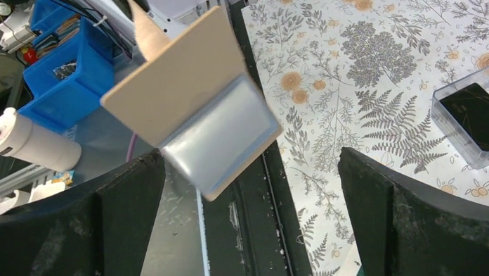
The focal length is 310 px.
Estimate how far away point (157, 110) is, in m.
0.23
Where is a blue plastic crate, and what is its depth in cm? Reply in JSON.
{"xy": [64, 101], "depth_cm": 71.1}
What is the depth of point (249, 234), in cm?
46.0
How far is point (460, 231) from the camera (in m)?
0.06
